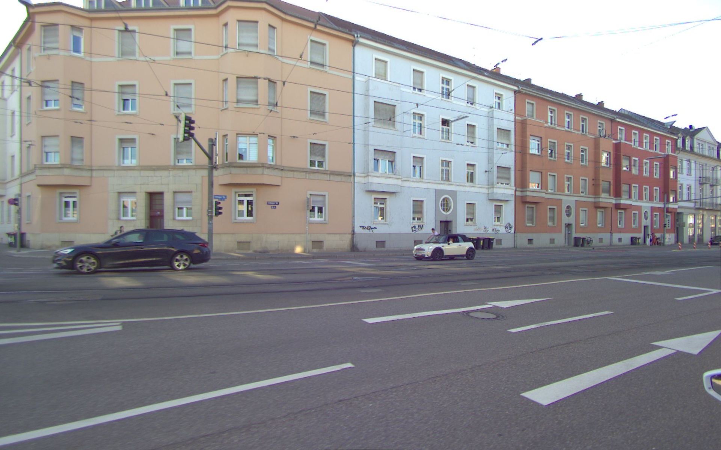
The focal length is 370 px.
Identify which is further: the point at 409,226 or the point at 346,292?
the point at 409,226

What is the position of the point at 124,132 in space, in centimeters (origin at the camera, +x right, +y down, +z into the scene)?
(-1537, -587, 2380)

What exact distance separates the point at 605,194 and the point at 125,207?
48268 mm

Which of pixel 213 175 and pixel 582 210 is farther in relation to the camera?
pixel 582 210

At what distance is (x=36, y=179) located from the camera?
2332cm

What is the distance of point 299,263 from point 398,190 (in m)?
15.2

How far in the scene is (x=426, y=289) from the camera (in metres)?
8.59

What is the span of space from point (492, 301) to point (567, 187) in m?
39.5

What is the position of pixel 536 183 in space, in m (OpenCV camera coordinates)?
(17.56, -4.27, 37.40)

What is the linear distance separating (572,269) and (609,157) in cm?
3904

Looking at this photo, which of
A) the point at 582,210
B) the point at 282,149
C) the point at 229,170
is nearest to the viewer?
the point at 229,170

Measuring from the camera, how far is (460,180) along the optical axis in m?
32.2

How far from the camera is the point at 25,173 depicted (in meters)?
26.1

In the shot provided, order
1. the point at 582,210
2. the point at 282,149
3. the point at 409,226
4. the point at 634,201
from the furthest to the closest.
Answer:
1. the point at 634,201
2. the point at 582,210
3. the point at 409,226
4. the point at 282,149

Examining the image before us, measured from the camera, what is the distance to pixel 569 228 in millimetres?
41072

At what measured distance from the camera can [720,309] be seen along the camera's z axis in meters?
7.14

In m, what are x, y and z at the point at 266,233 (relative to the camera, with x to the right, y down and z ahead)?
(-6.17, 0.32, 23.44)

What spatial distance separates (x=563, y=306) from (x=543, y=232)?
34.7 meters

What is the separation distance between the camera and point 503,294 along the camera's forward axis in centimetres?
826

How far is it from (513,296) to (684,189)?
68626mm

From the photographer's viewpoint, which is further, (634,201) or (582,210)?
(634,201)

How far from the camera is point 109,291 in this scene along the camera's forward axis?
25.1 feet

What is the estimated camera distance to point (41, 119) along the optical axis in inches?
917
